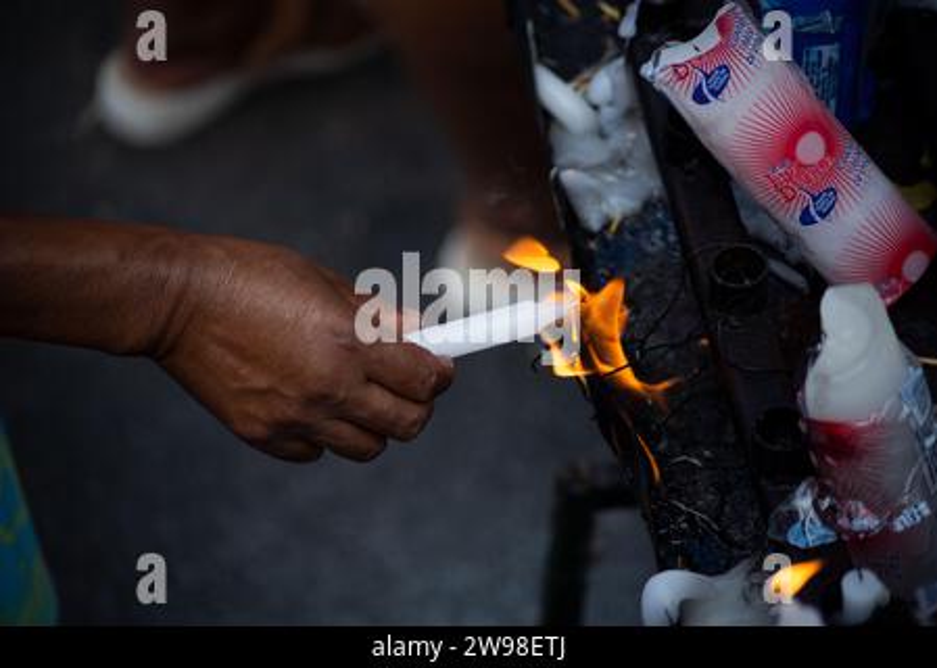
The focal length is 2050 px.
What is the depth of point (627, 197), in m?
1.100
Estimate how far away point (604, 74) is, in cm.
111.9
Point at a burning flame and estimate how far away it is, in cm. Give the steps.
Location: (591, 328)
Endpoints: (524, 239), (658, 401)
Span in the image = sqrt((658 - 524)^2 + (401 - 239)^2) = 210 px
True span ≈ 10.7 cm
Depth = focal length * true span / span in the image = 2050 * 10.7 / 210 = 104.5 cm
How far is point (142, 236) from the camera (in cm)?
107.1
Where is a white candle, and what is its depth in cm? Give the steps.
Location: (493, 328)
Endpoints: (407, 341), (574, 305)
Span in the image = sqrt((574 - 407)^2 + (341 - 305)^2) = 171 px
True span ≈ 8.4 cm
Depth = focal length * true span / span in the image = 2050 * 8.4 / 171 = 100.7 cm
